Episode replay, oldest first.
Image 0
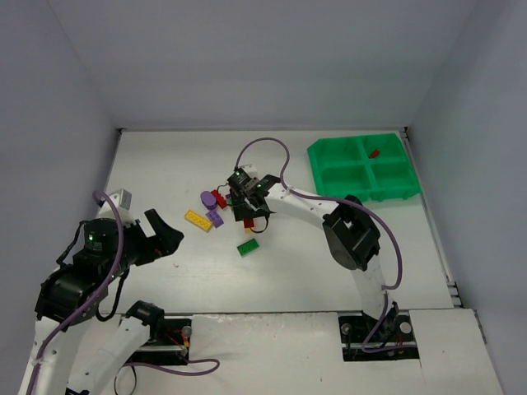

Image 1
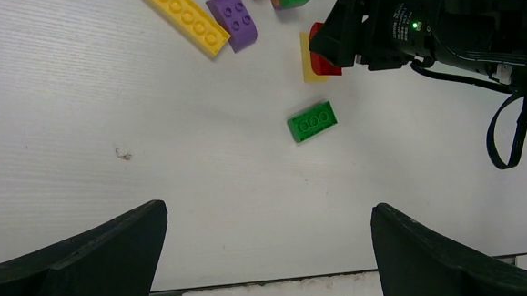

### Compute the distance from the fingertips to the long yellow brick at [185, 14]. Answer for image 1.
304 millimeters

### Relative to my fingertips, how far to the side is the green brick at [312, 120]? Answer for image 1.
right: 45 millimeters

